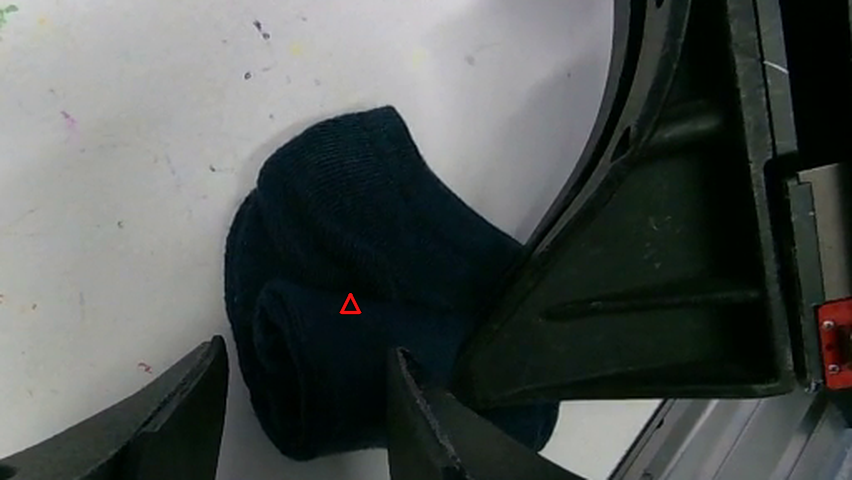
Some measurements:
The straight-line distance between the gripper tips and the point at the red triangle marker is 3.1 cm.
